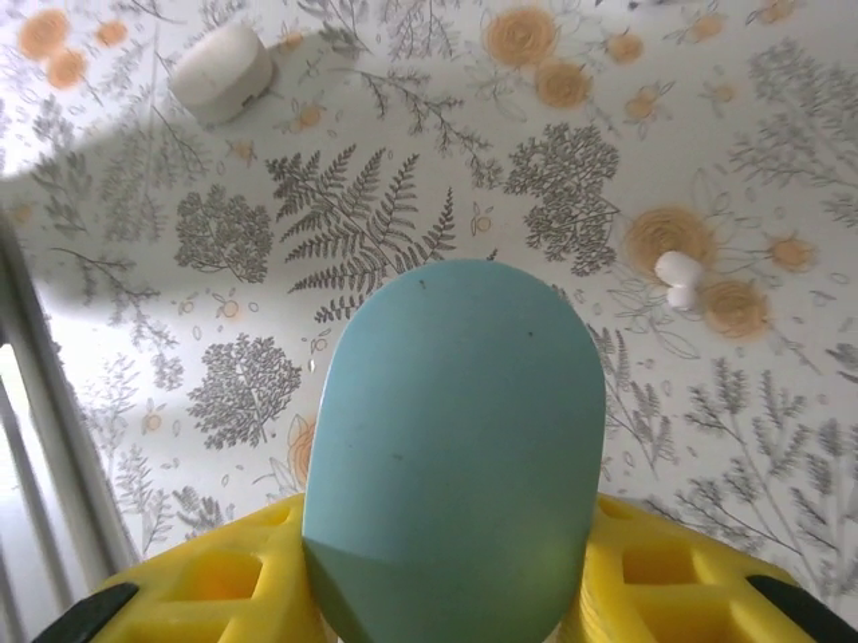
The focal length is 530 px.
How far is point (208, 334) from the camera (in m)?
0.285
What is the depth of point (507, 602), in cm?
6.1
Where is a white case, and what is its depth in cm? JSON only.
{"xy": [221, 64], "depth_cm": 29.6}
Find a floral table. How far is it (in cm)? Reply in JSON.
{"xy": [441, 162], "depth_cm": 28.6}
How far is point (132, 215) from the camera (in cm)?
31.3
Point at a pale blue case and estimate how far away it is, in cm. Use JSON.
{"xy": [457, 427], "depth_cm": 6.8}
